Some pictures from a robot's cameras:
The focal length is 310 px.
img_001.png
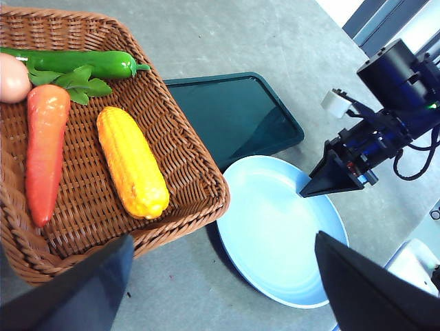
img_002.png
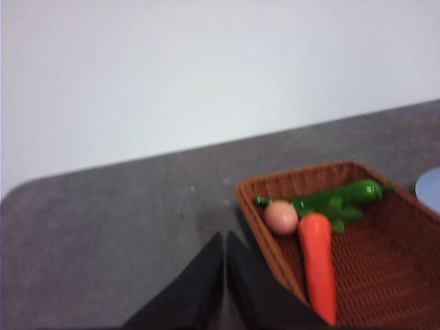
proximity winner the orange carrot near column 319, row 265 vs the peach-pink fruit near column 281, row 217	orange carrot
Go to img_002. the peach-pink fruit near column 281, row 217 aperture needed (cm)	4.3
